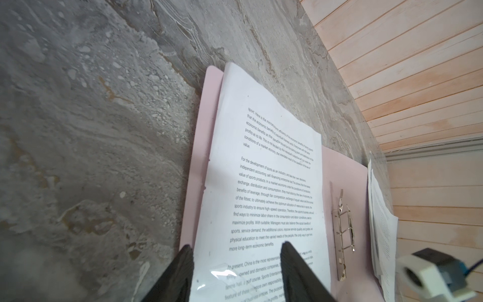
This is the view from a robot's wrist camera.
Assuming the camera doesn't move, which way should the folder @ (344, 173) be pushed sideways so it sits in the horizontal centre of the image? left
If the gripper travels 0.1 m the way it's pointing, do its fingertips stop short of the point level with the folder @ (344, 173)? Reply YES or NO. YES
